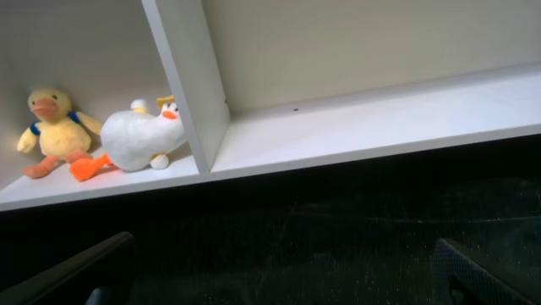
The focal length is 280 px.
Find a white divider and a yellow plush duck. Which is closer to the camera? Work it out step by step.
White divider: at (175, 16), depth ≈ 28.1 cm
Yellow plush duck: at (61, 132), depth ≈ 41.4 cm
Depths: 28.1 < 41.4
Answer: white divider
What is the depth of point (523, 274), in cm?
24.3
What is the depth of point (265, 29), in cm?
42.7
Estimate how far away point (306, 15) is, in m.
0.418
